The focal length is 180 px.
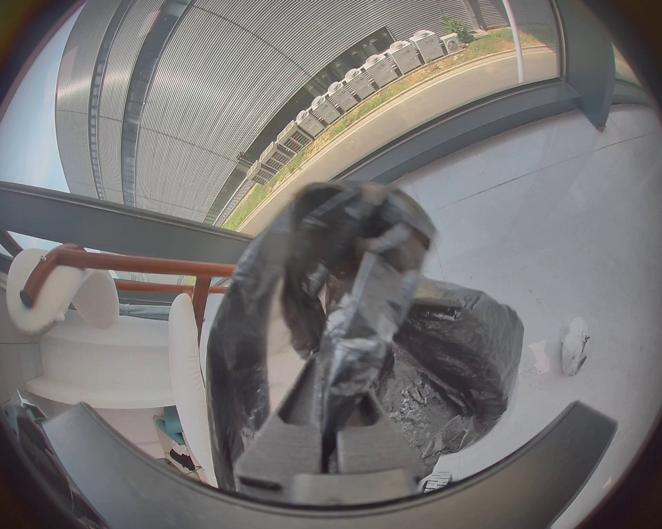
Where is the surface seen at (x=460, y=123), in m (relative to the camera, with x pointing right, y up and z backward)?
(0.340, 0.369, -0.320)

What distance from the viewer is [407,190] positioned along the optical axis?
459 millimetres

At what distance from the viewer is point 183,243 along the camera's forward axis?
629 mm

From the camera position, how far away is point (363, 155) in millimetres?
508

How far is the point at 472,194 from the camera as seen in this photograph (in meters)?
0.343

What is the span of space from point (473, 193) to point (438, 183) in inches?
3.71

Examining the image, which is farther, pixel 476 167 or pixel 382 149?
pixel 382 149

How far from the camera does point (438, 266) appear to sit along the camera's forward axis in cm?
38.6

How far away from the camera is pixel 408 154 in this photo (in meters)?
0.417

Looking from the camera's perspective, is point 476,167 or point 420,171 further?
point 420,171

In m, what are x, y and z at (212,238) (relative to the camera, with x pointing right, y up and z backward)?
(-0.540, 0.123, -0.730)

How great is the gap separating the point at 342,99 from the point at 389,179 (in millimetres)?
277

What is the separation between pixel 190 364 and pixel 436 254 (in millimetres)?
544

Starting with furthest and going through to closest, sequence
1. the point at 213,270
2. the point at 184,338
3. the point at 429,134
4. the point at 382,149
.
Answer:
the point at 382,149, the point at 429,134, the point at 213,270, the point at 184,338

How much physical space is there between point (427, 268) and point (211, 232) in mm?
861

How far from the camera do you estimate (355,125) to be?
0.443 m

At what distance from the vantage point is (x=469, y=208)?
1.141ft

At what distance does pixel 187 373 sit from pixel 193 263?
0.618 feet

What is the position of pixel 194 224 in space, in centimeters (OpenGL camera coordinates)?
(-61.6, 18.6, -68.4)

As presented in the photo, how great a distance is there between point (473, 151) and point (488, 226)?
0.212 metres

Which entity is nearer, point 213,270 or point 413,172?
point 213,270

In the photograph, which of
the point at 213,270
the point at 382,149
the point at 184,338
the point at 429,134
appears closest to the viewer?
the point at 184,338
